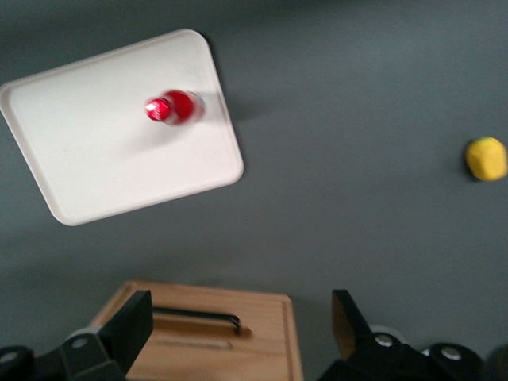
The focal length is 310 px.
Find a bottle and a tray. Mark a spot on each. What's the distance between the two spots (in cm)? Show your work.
Bottle: pixel (177, 107), depth ≈ 38.2 cm
Tray: pixel (101, 160), depth ≈ 55.9 cm
Gap across the image ≈ 19.3 cm
Depth gap = 55.9 - 38.2 = 17.7 cm
Total distance = √(gap across the image² + depth gap²) = √(19.3² + 17.7²) = 26.2 cm
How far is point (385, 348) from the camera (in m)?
0.09
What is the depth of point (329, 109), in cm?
53.7
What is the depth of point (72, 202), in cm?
58.1
